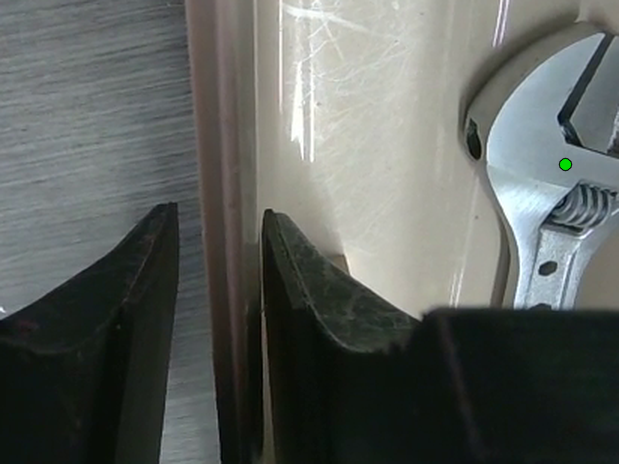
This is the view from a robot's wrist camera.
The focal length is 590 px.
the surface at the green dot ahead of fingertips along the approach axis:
0.02 m
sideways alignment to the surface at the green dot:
right by 0.10 m
